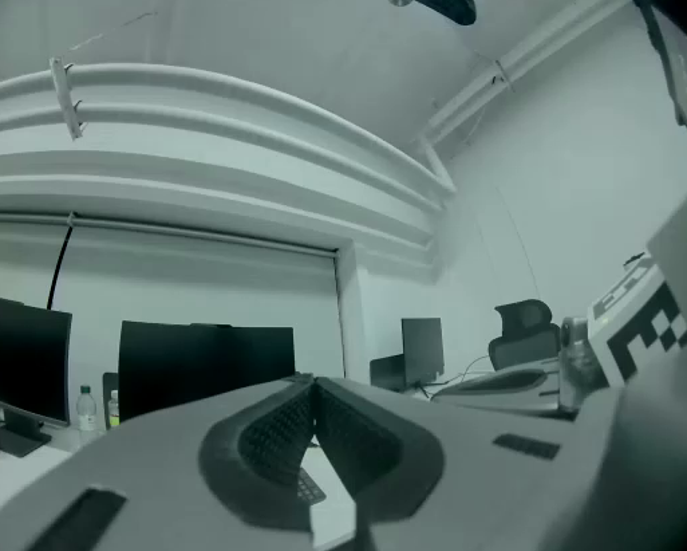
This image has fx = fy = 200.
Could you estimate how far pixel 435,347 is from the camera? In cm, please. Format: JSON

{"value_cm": 132.3}

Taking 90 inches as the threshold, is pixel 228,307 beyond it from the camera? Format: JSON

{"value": false}

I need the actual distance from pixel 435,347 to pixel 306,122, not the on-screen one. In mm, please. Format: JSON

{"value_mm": 1522}

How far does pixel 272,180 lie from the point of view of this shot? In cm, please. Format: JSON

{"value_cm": 102.7}

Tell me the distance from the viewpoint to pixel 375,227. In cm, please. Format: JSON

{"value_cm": 162.5}

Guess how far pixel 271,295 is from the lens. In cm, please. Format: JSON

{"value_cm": 112.4}

